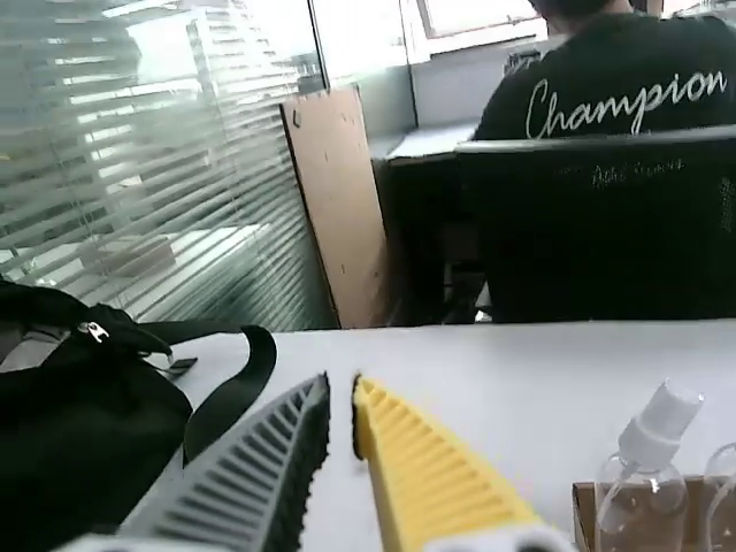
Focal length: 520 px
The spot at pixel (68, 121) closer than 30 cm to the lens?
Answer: No
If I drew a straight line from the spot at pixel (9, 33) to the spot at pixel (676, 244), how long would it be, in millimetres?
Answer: 804
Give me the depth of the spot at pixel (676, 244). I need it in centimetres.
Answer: 60.5
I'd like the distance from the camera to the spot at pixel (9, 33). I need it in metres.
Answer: 0.588
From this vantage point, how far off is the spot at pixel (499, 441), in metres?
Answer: 0.432
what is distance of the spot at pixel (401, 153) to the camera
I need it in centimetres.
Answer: 165.0
